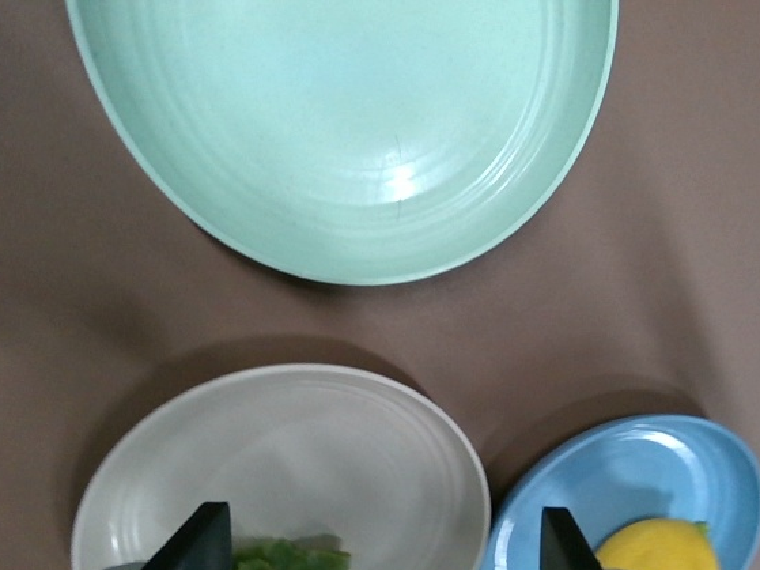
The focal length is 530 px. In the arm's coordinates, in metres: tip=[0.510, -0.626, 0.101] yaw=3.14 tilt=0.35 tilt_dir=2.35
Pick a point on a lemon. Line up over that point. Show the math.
Lemon: pixel (670, 551)
Going straight down, the gripper lands at: (346, 393)
Offset right in the image ≈ 0.179 m
Offset up in the image ≈ -0.113 m
Image right, in the arm's axes = (cos(yaw), sin(yaw)) = (cos(3.14), sin(3.14)) = (-1.000, 0.002)
Image up, in the arm's axes = (-sin(yaw), cos(yaw)) = (-0.002, -1.000)
Move = offset right × image right + offset up × image up = 0.179 × (-1.000, 0.002) + (-0.113) × (-0.002, -1.000) = (-0.179, 0.113) m
Target = tip + move = (0.510, -0.626) + (-0.179, 0.113) = (0.331, -0.513) m
Length of the move = √((-0.179)² + 0.113²) = 0.212 m
Lined up before the move (within 0.02 m)? 0.212 ≥ 0.02, so no
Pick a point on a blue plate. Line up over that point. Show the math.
Blue plate: pixel (653, 465)
Going straight down, the gripper lands at: (346, 393)
Offset right in the image ≈ 0.187 m
Offset up in the image ≈ -0.078 m
Image right, in the arm's axes = (cos(yaw), sin(yaw)) = (cos(3.14), sin(3.14)) = (-1.000, 0.002)
Image up, in the arm's axes = (-sin(yaw), cos(yaw)) = (-0.002, -1.000)
Move = offset right × image right + offset up × image up = 0.187 × (-1.000, 0.002) + (-0.078) × (-0.002, -1.000) = (-0.187, 0.078) m
Target = tip + move = (0.510, -0.626) + (-0.187, 0.078) = (0.323, -0.548) m
Length of the move = √((-0.187)² + 0.078²) = 0.203 m
Lined up before the move (within 0.02 m)? 0.203 ≥ 0.02, so no
